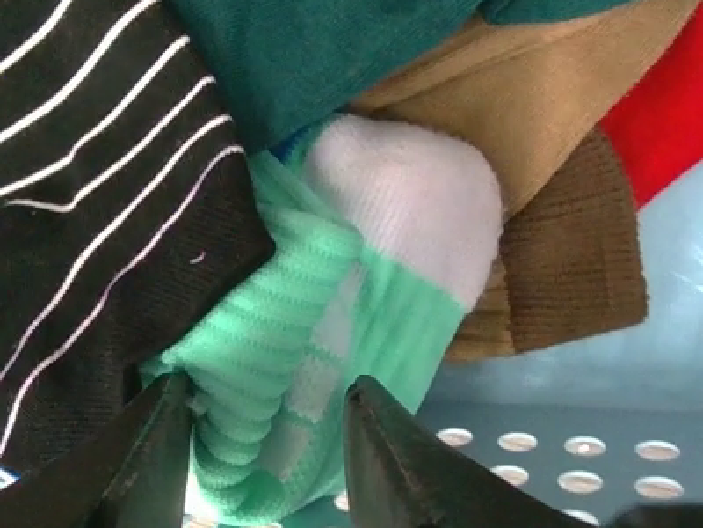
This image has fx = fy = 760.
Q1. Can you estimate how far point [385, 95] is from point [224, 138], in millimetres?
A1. 37

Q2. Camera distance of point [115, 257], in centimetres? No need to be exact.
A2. 14

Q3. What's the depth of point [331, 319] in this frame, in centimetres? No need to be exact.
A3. 14

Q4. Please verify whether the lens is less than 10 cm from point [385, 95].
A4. no

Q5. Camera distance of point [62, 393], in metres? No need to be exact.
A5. 0.14

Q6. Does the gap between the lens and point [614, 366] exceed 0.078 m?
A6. yes

